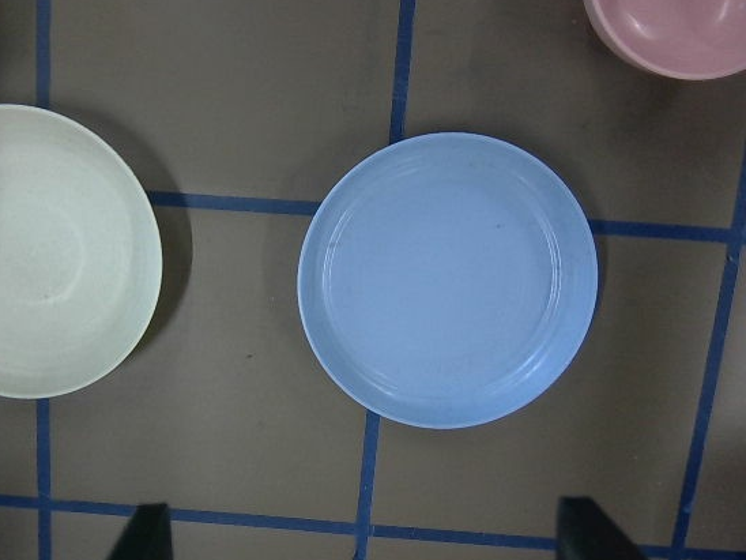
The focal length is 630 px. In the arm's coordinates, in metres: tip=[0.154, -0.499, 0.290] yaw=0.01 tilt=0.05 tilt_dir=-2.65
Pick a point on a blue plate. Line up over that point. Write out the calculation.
Blue plate: at (448, 266)
Going straight down, the gripper lands at: (350, 319)
Gap right in the image ≈ 0.069 m
Gap up in the image ≈ 0.037 m
Image right, in the arm's axes = (cos(yaw), sin(yaw)) = (cos(0.01), sin(0.01)) = (1.000, 0.010)
Image up, in the arm's axes = (-sin(yaw), cos(yaw)) = (-0.010, 1.000)
Move = gap right × image right + gap up × image up = 0.069 × (1.000, 0.010) + 0.037 × (-0.010, 1.000) = (0.069, 0.038) m
Target = tip + move = (0.154, -0.499) + (0.069, 0.038) = (0.223, -0.461) m
Distance to move = √(0.069² + 0.038²) = 0.079 m
Lined up to begin with (within 0.02 m)? 0.079 ≥ 0.02, so no
